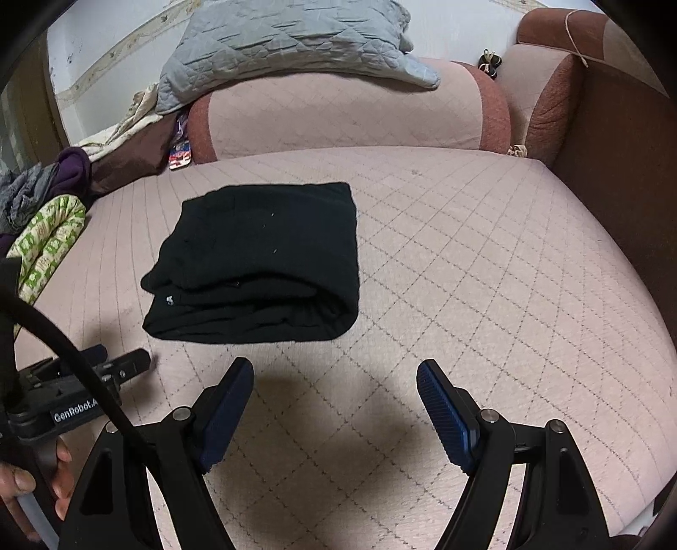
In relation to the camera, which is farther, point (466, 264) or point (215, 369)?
point (466, 264)

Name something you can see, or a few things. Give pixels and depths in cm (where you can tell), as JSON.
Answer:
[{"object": "black cable", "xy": [64, 339]}, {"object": "grey quilted blanket", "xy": [288, 47]}, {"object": "backrest", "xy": [347, 119], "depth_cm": 46.0}, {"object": "brown armrest", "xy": [614, 169]}]

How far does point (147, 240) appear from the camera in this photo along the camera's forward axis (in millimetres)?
313

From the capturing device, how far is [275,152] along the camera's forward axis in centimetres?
52.6

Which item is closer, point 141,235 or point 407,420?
point 407,420

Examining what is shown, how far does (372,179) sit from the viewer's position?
35.3cm

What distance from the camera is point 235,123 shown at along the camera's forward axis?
0.472 m

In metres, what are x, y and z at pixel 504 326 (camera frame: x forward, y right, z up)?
(0.184, 0.142, -0.030)

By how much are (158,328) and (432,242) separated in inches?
11.02

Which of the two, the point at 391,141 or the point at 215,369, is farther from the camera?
the point at 391,141

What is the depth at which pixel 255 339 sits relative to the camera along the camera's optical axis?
195 mm

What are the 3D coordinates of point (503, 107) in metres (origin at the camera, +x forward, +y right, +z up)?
(0.403, 0.402, 0.439)

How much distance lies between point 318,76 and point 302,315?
525 mm

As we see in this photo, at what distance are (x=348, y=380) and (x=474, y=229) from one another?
0.223 metres

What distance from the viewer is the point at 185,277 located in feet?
0.575

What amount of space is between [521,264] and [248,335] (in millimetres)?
277

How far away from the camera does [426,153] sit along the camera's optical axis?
42.5 centimetres

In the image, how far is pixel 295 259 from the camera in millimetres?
175
